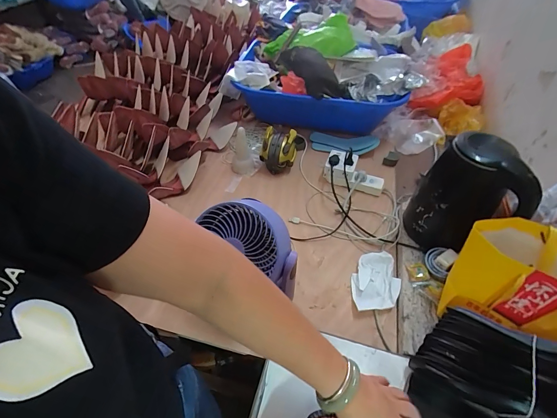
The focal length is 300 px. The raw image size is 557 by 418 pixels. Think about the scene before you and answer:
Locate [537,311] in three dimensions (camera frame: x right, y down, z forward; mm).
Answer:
(420, 167, 485)

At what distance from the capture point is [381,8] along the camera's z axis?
1.37 m

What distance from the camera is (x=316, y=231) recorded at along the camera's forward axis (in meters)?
0.78

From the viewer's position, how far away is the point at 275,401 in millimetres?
500

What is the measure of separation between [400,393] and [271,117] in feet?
2.93

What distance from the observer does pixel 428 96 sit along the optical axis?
115.2cm

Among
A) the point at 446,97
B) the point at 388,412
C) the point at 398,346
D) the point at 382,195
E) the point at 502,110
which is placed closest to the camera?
the point at 388,412

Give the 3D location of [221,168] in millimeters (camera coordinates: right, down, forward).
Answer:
(-178, -126, 923)

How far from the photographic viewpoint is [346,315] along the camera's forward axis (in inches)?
24.74

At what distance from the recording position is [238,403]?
1020 millimetres

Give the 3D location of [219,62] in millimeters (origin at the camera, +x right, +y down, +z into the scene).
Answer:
(-243, -605, 1235)

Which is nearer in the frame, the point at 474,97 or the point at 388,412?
the point at 388,412

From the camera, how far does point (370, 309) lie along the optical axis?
624mm

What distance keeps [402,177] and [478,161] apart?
0.41m

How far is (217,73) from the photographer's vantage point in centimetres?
124.6

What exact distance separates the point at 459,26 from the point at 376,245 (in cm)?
133.1

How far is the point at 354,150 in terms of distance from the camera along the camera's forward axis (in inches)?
39.09

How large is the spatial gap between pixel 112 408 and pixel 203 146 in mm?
628

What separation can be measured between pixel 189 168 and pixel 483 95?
3.779 feet

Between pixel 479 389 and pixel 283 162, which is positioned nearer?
pixel 479 389

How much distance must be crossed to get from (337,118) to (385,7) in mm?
817

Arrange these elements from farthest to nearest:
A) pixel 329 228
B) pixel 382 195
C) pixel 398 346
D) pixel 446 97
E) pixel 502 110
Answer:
pixel 446 97 > pixel 502 110 > pixel 382 195 > pixel 329 228 > pixel 398 346

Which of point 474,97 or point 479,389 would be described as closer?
point 479,389
